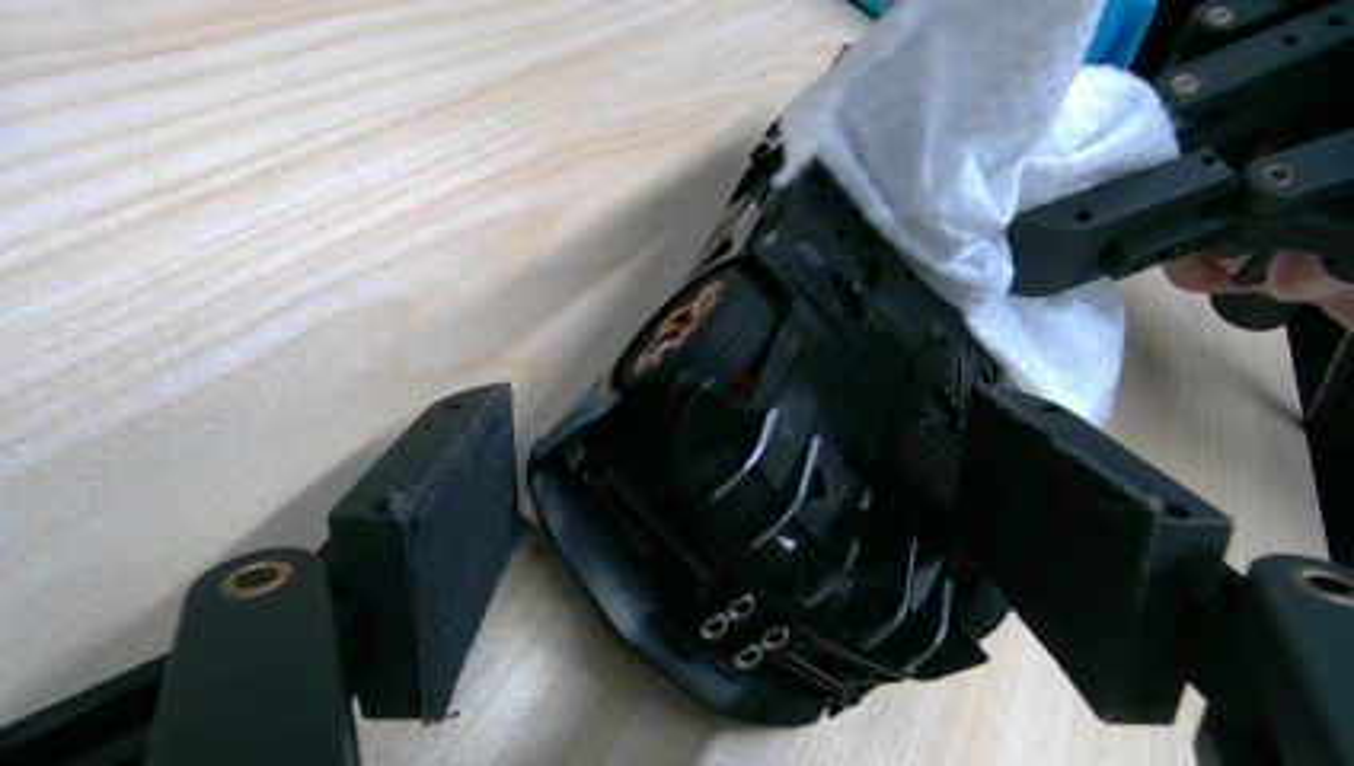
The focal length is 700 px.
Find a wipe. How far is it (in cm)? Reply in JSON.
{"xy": [962, 122], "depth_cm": 11.0}
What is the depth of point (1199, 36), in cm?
15.7
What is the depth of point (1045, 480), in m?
0.076
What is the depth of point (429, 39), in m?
0.149
